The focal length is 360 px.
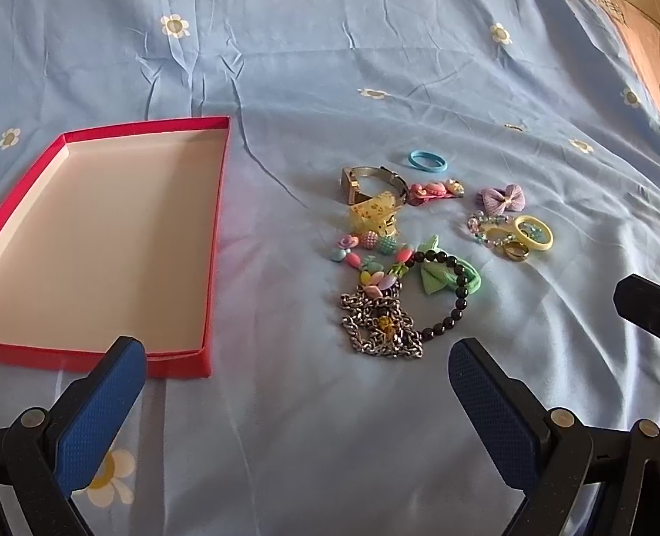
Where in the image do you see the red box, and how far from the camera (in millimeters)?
[80,133], 321 millimeters

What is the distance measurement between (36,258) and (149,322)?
0.435 ft

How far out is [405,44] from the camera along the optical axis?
1.716 feet

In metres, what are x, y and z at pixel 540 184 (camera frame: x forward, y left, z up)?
(0.345, -0.235, 0.086)

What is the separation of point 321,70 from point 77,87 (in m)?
0.390

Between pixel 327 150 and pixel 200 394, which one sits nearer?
pixel 200 394

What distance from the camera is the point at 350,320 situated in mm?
217

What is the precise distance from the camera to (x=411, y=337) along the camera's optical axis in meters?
0.206

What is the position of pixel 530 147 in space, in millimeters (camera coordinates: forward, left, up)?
(389, -258, 144)

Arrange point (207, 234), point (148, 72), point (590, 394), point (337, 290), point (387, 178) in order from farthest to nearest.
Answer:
point (148, 72), point (387, 178), point (207, 234), point (337, 290), point (590, 394)

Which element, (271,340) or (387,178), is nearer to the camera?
(271,340)

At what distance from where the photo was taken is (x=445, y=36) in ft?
1.740

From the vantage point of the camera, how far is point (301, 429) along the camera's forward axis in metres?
0.167

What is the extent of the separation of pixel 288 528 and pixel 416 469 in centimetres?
6.5

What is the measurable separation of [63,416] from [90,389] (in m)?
0.011

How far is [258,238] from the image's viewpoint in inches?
10.56

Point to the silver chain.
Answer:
(382,327)

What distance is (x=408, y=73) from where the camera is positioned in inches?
20.17

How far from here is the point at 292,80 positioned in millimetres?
487
